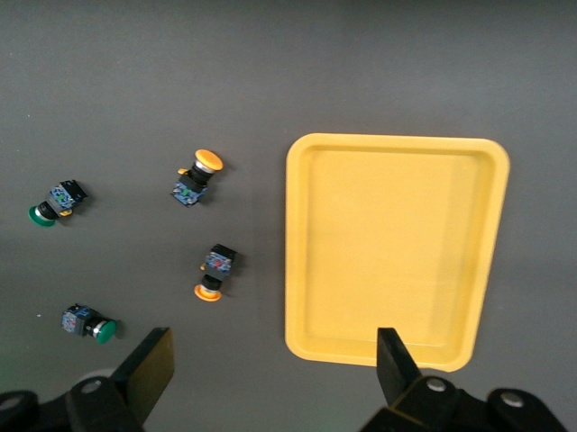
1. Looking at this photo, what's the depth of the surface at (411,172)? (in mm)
453
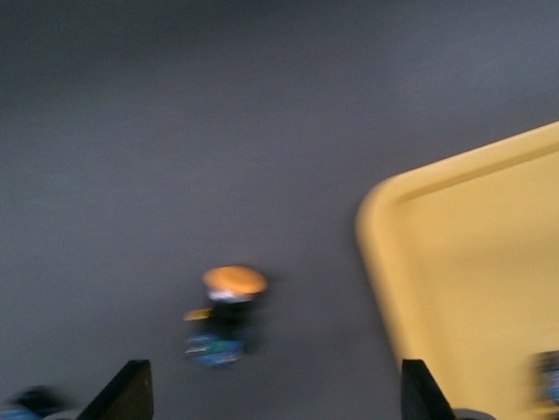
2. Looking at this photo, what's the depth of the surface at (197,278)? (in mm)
362
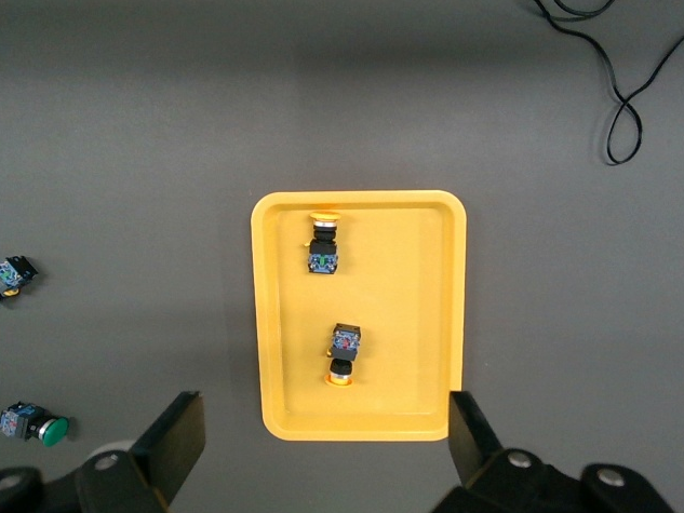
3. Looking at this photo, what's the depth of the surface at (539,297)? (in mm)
549
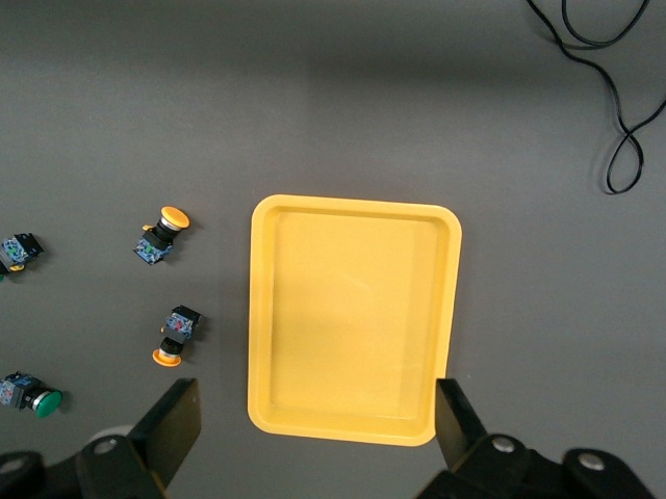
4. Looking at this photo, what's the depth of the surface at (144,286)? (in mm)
574
